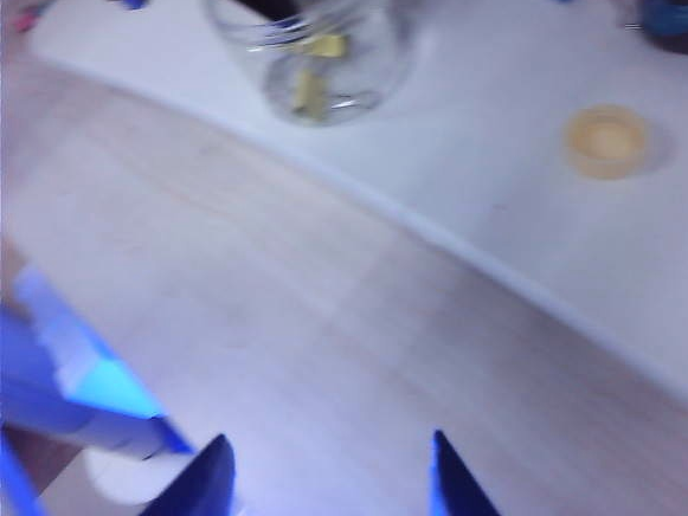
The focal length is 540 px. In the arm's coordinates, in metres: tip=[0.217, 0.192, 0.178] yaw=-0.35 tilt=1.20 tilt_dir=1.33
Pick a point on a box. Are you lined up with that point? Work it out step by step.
Box: at (357, 66)
Spot straight below the gripper: below the image
Offset right in the image ≈ -0.040 m
Offset up in the image ≈ 0.242 m
Image right, in the arm's axes = (cos(yaw), sin(yaw)) = (cos(-0.35), sin(-0.35)) = (0.939, -0.343)
Image up, in the arm's axes = (-sin(yaw), cos(yaw)) = (0.343, 0.939)
Move = offset right × image right + offset up × image up = -0.040 × (0.939, -0.343) + 0.242 × (0.343, 0.939) = (0.045, 0.241) m
Target = tip + move = (0.217, 0.192) + (0.045, 0.241) = (0.262, 0.433) m
Length of the move = √(0.045² + 0.241²) = 0.245 m
Lined up (within 0.02 m)? 0.245 ≥ 0.02, so no
